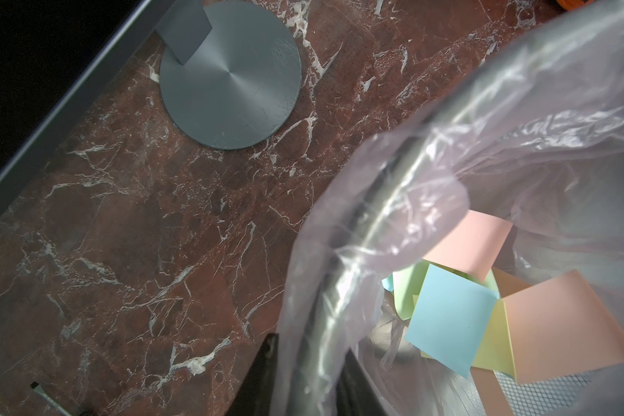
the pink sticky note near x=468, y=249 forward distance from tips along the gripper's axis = 10 cm
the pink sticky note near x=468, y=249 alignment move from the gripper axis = Right: 14 cm, down: 3 cm
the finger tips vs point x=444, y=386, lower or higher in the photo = Higher
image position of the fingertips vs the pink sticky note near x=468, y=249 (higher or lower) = Lower
